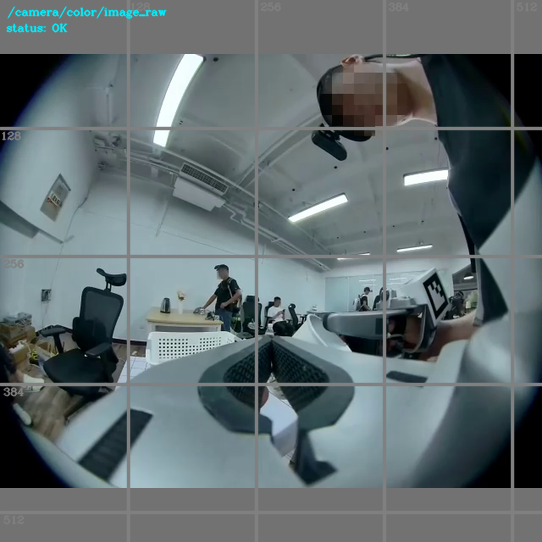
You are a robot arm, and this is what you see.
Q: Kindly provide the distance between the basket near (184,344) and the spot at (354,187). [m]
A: Somewhere around 3.68 m.
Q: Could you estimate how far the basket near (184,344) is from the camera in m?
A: The depth is 0.44 m.
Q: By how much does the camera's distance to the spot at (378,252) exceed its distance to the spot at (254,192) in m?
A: The spot at (378,252) is farther by 1.51 m.
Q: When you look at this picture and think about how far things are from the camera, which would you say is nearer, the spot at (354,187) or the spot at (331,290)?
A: The spot at (354,187) sits closer.
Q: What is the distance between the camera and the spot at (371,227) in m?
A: Approximately 3.56 m.
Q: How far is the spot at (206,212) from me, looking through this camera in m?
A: Depth: 2.61 m.
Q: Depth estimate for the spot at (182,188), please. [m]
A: 1.78 m from the camera.
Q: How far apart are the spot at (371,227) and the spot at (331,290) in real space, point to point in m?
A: Around 3.08 m, point to point.
